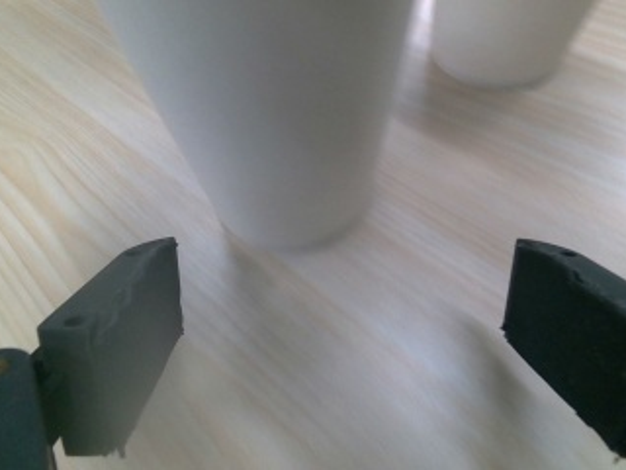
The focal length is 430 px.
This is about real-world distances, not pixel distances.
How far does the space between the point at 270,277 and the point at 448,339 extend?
57 mm

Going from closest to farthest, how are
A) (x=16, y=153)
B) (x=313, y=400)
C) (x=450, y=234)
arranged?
1. (x=313, y=400)
2. (x=450, y=234)
3. (x=16, y=153)

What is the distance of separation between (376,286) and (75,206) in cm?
11.3

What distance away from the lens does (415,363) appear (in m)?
0.121

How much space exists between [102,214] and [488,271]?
13.4cm

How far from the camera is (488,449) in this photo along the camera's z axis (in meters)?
0.108

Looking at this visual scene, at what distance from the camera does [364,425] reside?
0.112 metres

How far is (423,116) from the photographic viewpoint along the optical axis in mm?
170

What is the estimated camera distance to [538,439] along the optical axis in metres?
0.109

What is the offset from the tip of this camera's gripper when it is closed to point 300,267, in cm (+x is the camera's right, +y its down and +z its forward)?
(-1.1, 0.4, 2.6)

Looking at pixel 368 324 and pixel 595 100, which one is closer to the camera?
pixel 368 324

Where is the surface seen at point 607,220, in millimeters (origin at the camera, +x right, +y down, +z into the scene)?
(97, -5, 141)

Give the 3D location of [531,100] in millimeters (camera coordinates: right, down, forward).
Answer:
(87, -53, 170)

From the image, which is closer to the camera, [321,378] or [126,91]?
[321,378]

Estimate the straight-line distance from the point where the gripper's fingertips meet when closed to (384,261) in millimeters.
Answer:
30

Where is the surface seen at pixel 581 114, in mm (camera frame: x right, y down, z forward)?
(103, -46, 163)

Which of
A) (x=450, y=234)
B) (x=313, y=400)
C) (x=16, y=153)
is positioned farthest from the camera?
(x=16, y=153)

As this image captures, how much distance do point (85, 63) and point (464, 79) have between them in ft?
0.575

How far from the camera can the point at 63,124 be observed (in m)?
0.178

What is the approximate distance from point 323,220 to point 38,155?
0.418ft

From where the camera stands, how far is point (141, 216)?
0.497ft

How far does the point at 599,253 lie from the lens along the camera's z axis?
0.134 metres

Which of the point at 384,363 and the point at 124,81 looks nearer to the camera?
the point at 384,363

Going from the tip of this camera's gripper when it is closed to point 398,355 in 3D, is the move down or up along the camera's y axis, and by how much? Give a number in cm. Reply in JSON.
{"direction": "down", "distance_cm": 2.8}

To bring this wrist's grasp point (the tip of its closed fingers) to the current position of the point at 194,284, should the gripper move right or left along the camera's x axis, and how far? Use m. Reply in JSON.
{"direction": "left", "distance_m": 0.045}

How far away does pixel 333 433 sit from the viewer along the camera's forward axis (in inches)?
4.39

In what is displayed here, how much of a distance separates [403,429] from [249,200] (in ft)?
0.242
